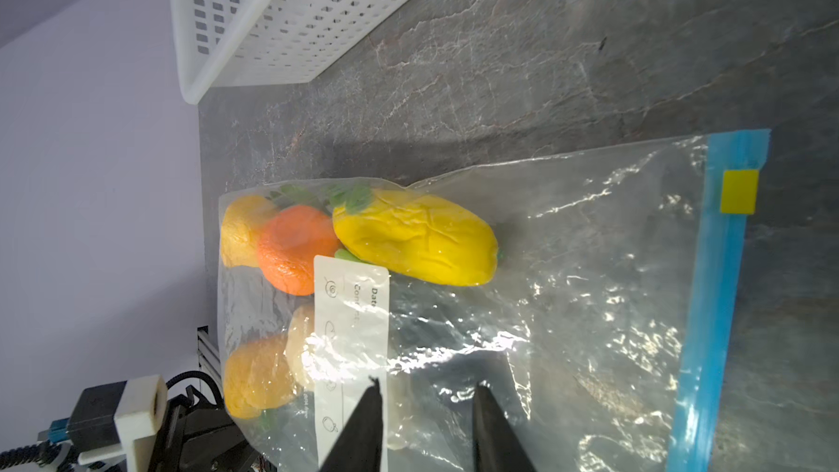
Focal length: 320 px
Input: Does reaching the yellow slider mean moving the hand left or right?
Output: Right
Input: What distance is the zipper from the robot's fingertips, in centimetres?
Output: 12.1 cm
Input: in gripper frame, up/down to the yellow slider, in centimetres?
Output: Up 4.3 cm
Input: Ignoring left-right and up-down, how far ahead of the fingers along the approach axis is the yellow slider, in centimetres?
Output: 4.8 cm
